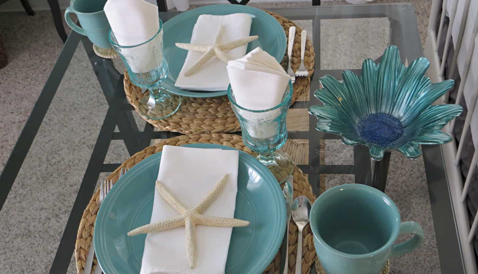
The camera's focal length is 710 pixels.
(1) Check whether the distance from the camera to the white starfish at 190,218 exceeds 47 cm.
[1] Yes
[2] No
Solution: [1]
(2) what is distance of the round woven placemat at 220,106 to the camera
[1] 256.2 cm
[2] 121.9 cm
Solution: [2]
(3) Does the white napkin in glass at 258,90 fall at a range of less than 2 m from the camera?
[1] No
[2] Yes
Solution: [2]
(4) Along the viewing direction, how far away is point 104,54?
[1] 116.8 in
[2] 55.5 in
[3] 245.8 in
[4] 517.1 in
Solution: [2]
